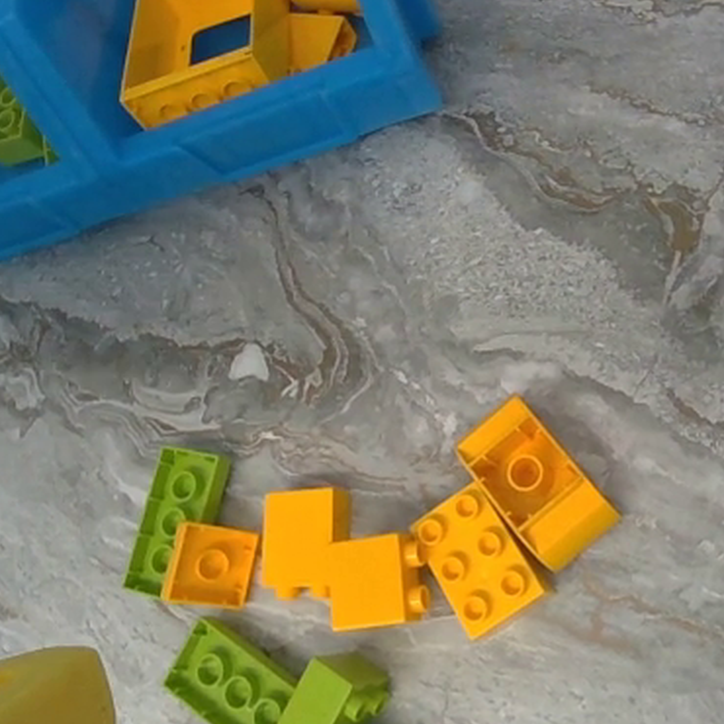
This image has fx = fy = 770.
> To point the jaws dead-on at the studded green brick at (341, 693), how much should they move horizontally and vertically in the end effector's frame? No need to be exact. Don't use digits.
left forty-seven millimetres, then down one hundred thirty-seven millimetres
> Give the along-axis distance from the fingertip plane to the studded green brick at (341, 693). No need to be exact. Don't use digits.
one hundred twenty-four millimetres
